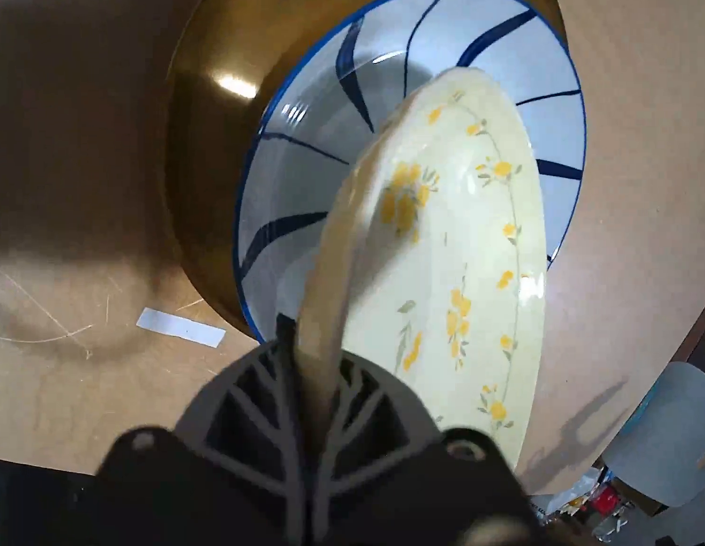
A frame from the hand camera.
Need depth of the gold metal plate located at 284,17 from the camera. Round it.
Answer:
7 inches
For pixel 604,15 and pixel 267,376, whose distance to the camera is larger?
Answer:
Pixel 604,15
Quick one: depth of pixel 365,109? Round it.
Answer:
8 inches
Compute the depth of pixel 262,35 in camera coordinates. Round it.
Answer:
6 inches
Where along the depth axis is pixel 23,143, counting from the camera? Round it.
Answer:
6 inches
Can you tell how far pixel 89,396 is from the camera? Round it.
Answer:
8 inches
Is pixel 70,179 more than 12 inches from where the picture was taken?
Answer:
No
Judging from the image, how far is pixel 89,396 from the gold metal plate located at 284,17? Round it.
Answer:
8 inches
